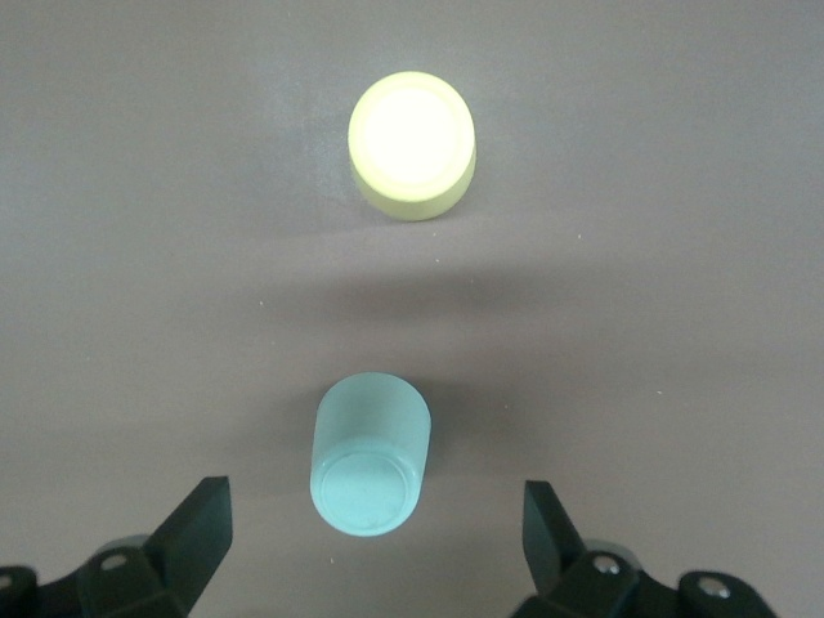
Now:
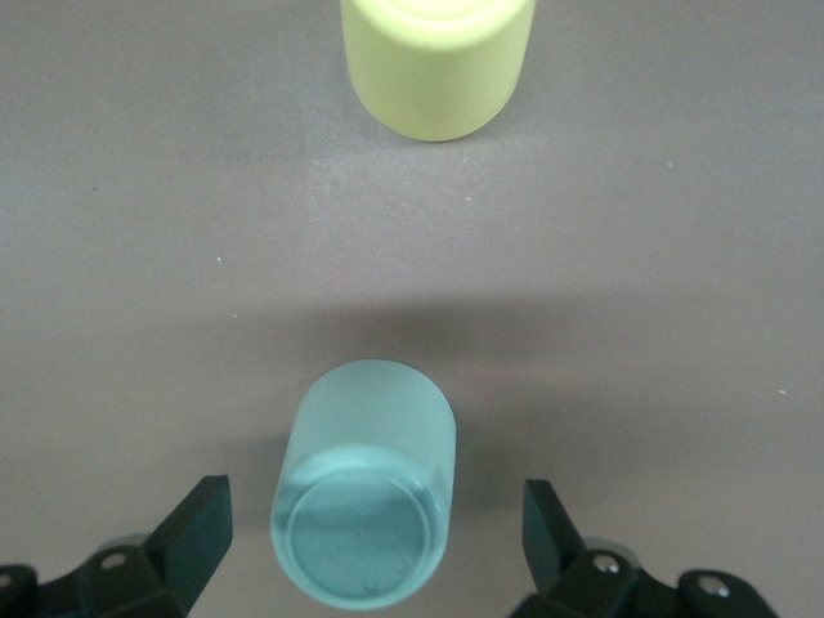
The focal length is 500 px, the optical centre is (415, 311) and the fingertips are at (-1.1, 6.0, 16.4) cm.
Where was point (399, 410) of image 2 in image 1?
[390, 411]
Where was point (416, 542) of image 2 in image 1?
[400, 495]
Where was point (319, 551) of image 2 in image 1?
[341, 502]
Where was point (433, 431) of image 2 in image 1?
[413, 425]
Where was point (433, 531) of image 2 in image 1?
[410, 488]
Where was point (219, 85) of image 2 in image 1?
[260, 183]
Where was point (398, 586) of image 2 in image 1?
[390, 521]
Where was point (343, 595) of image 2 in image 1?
[356, 528]
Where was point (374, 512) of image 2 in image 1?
[374, 477]
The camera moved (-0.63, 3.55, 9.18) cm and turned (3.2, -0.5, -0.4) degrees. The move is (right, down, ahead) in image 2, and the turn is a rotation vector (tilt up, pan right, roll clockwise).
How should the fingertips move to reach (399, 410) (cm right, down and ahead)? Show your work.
Match in image 1: (390, 411)
Lens distortion: small, but there's too little parallax to triangulate reliably
Depth ≈ 18.5 cm
Right of the camera = (x − centre x) × depth / focal length = (399 − 415) × 18.5 / 500 = -0.6 cm
Down from the camera = (y − centre y) × depth / focal length = (410 − 311) × 18.5 / 500 = 3.7 cm
Offset = (right, down, depth) − fingertips = (-0.6, 3.7, 18.5) − (-1.1, 6.0, 16.4) = (0.5, -2.3, 2.1) cm
Between the fingers? no
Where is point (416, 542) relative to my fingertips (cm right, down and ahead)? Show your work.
Match in image 1: (400, 495)
Lens distortion: small, but there's too little parallax to triangulate reliably
Depth ≈ 15.2 cm
Right of the camera = (x − centre x) × depth / focal length = (416 − 415) × 15.2 / 500 = 0.0 cm
Down from the camera = (y − centre y) × depth / focal length = (542 − 311) × 15.2 / 500 = 7.0 cm
Offset = (right, down, depth) − fingertips = (0.0, 7.0, 15.2) − (-1.1, 6.0, 16.4) = (1.1, 1.0, -1.2) cm
Between the fingers? yes
